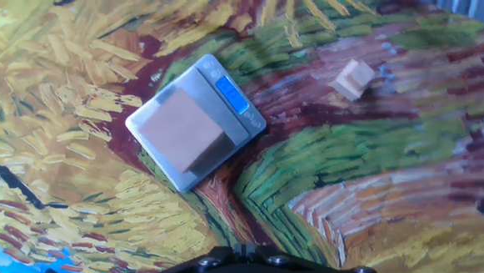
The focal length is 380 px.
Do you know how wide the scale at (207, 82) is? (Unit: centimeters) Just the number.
12.5
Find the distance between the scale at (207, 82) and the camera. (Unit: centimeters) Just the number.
42.1
